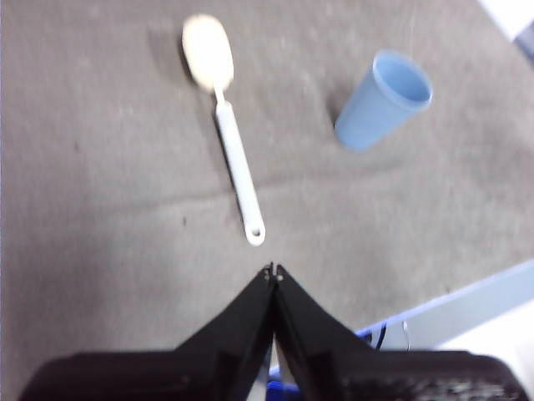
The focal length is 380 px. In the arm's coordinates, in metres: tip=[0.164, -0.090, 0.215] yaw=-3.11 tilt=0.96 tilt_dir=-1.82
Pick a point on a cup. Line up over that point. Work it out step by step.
Cup: at (377, 110)
Where the gripper would land: (175, 365)
Gap right in the picture ~ 0.185 m
Gap up in the picture ~ 0.271 m
Picture right, in the arm's axes = (cos(yaw), sin(yaw)) = (cos(-3.11), sin(-3.11)) = (-1.000, -0.032)
Picture up, in the arm's axes = (-sin(yaw), cos(yaw)) = (0.032, -1.000)
Move = gap right * picture right + gap up * picture up = 0.185 * (-1.000, -0.032) + 0.271 * (0.032, -1.000) = (-0.176, -0.277) m
Goal = tip + move = (0.164, -0.090) + (-0.176, -0.277) = (-0.012, -0.367) m
Distance to move = sqrt((-0.176)**2 + (-0.277)**2) = 0.328 m
Lined up before moving (within 0.02 m)? 0.328 >= 0.02, so no
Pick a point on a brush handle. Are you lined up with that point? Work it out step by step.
Brush handle: at (247, 200)
Where the gripper would land: (175, 365)
Gap right in the picture ~ 0.050 m
Gap up in the picture ~ 0.156 m
Picture right, in the arm's axes = (cos(yaw), sin(yaw)) = (cos(-3.11), sin(-3.11)) = (-1.000, -0.032)
Picture up, in the arm's axes = (-sin(yaw), cos(yaw)) = (0.032, -1.000)
Move = gap right * picture right + gap up * picture up = 0.050 * (-1.000, -0.032) + 0.156 * (0.032, -1.000) = (-0.045, -0.158) m
Goal = tip + move = (0.164, -0.090) + (-0.045, -0.158) = (0.119, -0.248) m
Distance to move = sqrt((-0.045)**2 + (-0.158)**2) = 0.164 m
Lined up (within 0.02 m)? 0.164 >= 0.02, so no
